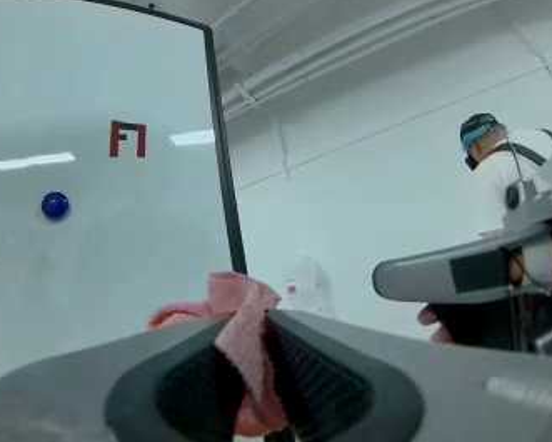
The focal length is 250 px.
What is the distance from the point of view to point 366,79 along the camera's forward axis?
7.351ft

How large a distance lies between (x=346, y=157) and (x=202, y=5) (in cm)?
231.6

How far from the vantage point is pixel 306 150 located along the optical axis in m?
2.53

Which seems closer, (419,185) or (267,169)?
(419,185)

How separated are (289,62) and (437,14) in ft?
4.85

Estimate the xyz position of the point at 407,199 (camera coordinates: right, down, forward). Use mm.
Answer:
(1104, -159, 2032)

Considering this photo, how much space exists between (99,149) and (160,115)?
9.1 centimetres

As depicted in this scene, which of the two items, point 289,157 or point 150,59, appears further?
point 289,157

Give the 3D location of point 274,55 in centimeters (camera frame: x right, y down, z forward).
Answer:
(1.7, -149.1, 200.7)

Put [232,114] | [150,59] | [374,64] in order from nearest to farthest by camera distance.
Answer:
[150,59] < [374,64] < [232,114]

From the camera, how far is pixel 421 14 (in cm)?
159.5

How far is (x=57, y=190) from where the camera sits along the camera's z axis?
199mm

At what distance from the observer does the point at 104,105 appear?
0.788ft

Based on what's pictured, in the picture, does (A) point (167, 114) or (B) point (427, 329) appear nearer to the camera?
(A) point (167, 114)

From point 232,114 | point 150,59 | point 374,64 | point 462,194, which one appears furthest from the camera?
point 232,114

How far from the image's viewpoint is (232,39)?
7.505ft

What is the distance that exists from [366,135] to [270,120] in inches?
43.89

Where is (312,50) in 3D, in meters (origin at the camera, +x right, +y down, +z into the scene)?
(0.361, -1.480, 1.931)

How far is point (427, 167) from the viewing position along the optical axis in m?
1.96

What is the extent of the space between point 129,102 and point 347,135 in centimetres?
233.6

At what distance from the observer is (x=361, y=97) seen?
7.433 feet

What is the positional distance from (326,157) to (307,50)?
1016mm

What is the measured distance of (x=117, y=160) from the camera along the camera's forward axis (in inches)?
9.48
